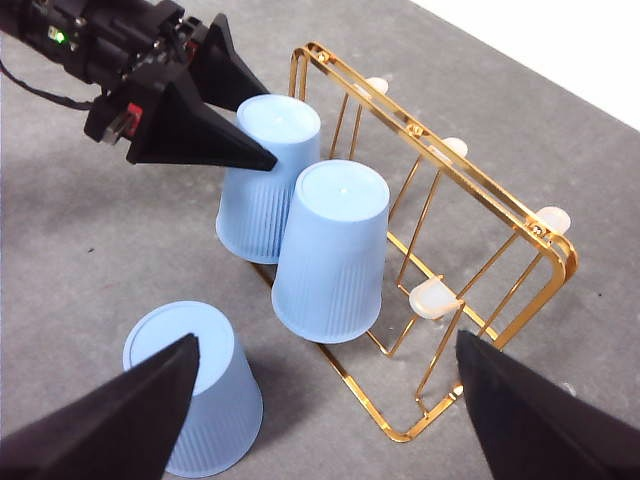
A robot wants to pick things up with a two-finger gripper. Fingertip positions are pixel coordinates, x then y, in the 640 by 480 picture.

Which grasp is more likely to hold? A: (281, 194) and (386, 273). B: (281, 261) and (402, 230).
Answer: A

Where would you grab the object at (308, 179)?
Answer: [[270, 227], [400, 251]]

